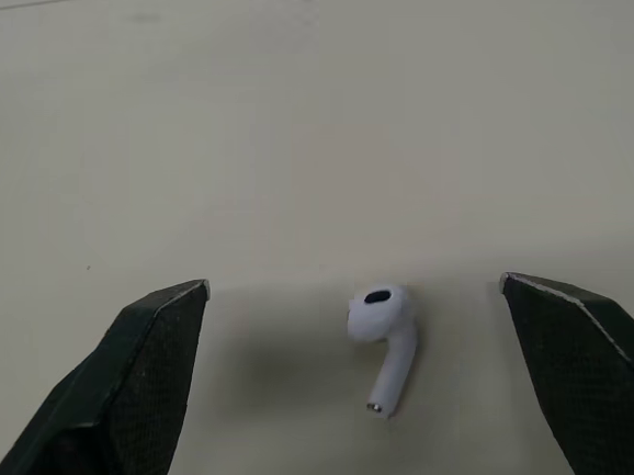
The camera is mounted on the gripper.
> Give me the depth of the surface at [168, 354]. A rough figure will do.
3 inches
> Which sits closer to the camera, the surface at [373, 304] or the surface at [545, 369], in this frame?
the surface at [545, 369]
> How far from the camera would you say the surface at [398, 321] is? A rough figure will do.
4 inches
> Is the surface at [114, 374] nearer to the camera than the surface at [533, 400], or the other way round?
the surface at [114, 374]
